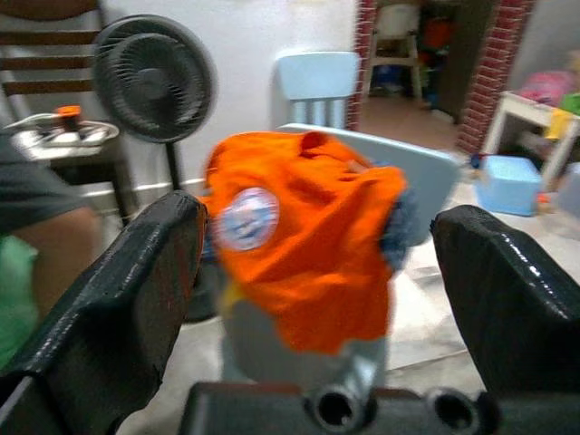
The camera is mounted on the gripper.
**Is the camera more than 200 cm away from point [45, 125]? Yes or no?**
No

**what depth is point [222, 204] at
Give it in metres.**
Estimated at 0.470 m.

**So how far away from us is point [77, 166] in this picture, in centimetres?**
Looks like 101.4 cm.

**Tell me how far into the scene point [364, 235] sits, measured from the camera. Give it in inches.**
Its depth is about 15.3 in.

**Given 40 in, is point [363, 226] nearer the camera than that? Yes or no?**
Yes

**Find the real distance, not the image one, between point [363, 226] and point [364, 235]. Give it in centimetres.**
Just about 1.1 cm.

